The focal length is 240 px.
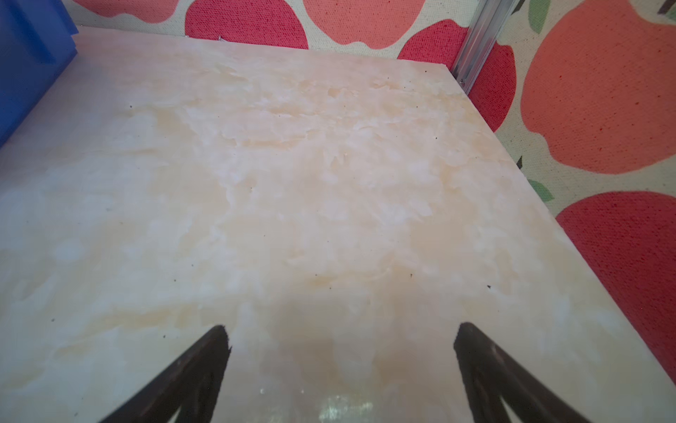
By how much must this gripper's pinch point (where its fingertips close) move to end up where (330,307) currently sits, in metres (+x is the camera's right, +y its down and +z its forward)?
(-0.006, 0.010, 0.051)

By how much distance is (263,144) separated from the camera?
221mm

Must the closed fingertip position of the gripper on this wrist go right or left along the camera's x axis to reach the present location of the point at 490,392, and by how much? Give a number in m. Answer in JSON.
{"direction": "right", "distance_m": 0.051}

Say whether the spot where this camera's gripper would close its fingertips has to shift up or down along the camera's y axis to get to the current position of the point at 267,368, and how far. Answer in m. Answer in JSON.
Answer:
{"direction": "down", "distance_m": 0.031}

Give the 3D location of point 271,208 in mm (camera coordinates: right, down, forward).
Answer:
(-53, 5, 181)

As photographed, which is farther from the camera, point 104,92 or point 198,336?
point 104,92

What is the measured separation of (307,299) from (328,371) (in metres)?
0.04

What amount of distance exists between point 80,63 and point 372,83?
1.085ft

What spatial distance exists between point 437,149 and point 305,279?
0.620 ft

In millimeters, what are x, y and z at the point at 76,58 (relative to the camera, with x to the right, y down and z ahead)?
(-293, -148, 260)

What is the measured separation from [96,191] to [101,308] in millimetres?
86

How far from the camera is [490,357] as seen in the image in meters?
0.07

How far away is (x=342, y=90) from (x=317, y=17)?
0.499ft

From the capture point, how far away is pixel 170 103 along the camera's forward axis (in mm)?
238

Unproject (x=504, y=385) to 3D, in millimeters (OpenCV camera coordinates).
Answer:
(47, 50, 68)

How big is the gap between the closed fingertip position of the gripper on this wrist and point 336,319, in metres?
0.05

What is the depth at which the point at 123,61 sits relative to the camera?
0.27 m

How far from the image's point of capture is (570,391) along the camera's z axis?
0.445ft

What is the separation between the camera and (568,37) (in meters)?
0.27

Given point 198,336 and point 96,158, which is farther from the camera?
point 96,158

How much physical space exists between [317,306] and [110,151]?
205mm

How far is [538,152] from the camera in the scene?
304 millimetres

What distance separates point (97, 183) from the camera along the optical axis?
173 mm

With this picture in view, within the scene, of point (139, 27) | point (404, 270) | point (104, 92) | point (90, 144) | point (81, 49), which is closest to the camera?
point (404, 270)

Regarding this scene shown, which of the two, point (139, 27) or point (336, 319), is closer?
point (336, 319)

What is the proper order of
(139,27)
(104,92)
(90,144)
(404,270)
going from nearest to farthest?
(404,270) < (90,144) < (104,92) < (139,27)

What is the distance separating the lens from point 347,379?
0.411ft
